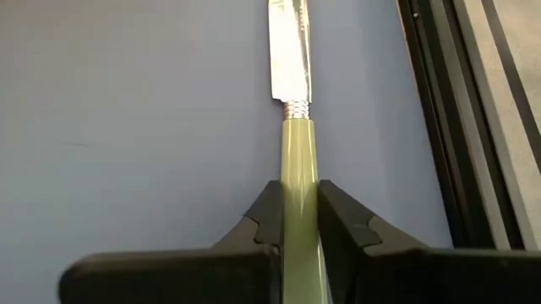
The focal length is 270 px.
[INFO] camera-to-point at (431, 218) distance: 11.7 centimetres.
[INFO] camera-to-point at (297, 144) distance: 10.5 centimetres.
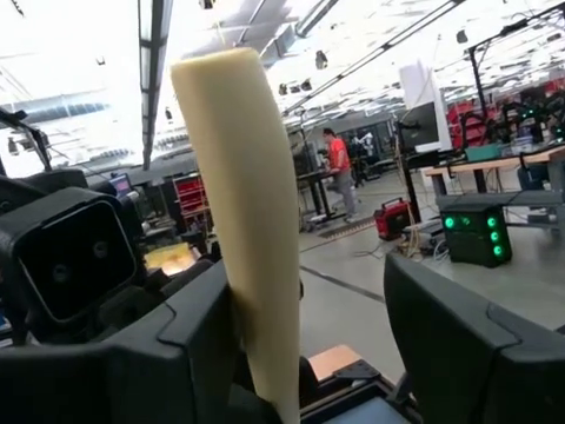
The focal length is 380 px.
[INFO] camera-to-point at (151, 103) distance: 504.4 centimetres.
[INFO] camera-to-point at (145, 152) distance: 546.2 centimetres.
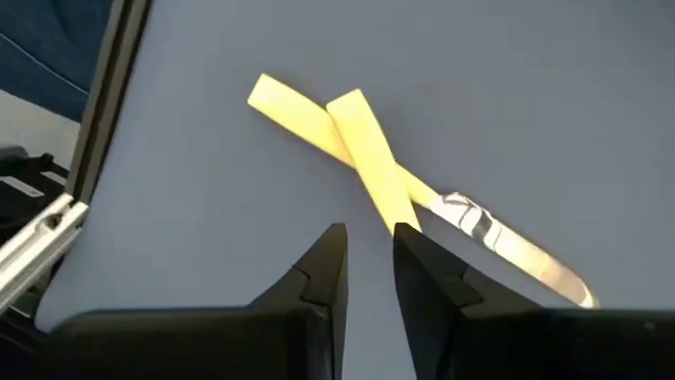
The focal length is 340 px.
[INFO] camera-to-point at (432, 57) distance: 17.2 centimetres.
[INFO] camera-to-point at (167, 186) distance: 21.1 centimetres.
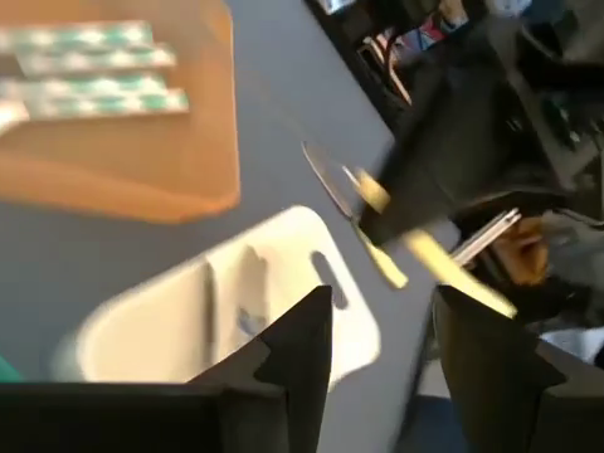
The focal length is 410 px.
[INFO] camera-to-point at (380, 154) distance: 58.7 centimetres.
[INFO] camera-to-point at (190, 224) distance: 34.7 centimetres.
